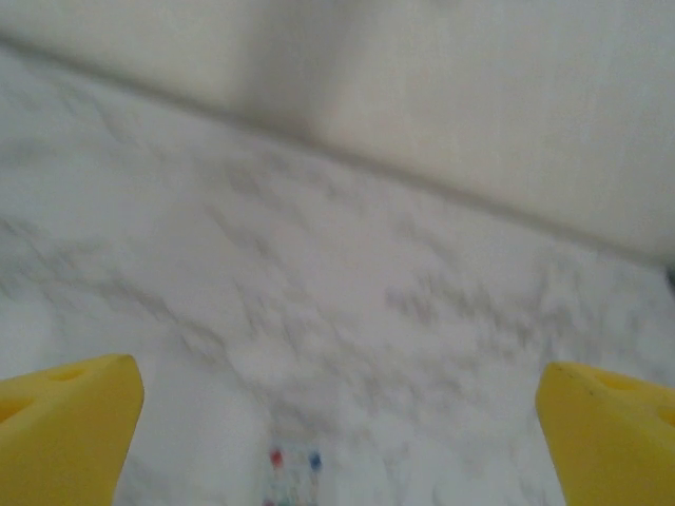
Between the spot at (111, 161) and the spot at (632, 472), the nearer to the camera turns out to be the spot at (632, 472).
Between the spot at (591, 144) and the spot at (187, 197), the nearer to the camera turns out to be the spot at (187, 197).
Between the spot at (44, 105) and the spot at (100, 386), the nearer to the camera turns out to be the spot at (100, 386).
The spot at (357, 299) lies at roughly 0.41 meters from the camera.
